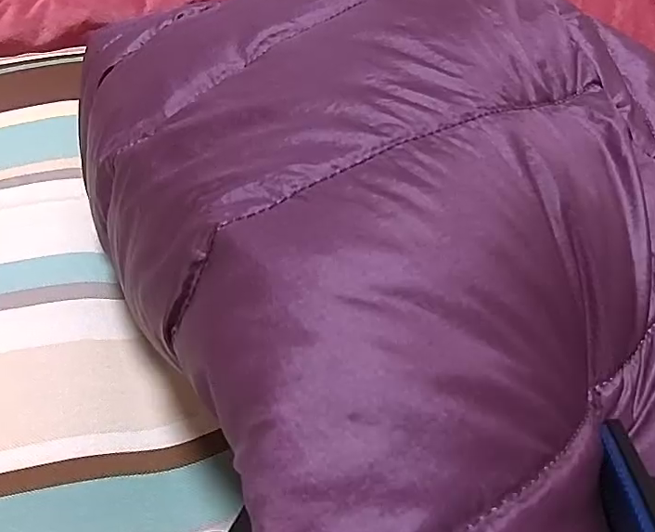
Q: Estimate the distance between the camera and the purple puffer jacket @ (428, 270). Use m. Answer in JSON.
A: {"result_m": 0.099}
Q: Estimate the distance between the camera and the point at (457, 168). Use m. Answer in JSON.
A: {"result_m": 0.114}
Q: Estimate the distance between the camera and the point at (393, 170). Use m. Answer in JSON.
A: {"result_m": 0.114}
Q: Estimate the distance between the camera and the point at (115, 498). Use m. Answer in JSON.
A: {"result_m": 0.152}
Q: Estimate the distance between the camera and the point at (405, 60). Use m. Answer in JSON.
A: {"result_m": 0.141}
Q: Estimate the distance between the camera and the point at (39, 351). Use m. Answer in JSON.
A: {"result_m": 0.185}
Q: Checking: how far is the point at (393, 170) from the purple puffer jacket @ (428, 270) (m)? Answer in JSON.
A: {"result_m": 0.026}
